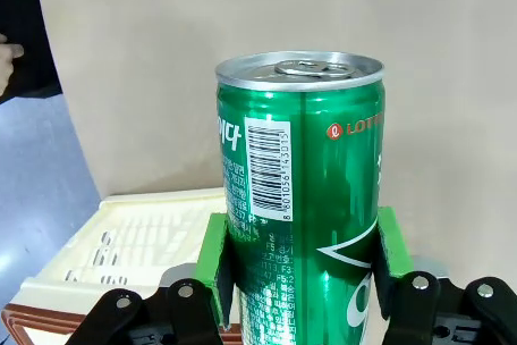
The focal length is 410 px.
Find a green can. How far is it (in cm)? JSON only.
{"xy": [301, 114], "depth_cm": 10.5}
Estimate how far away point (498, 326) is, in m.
0.084
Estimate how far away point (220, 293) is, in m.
0.112
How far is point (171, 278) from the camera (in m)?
0.111
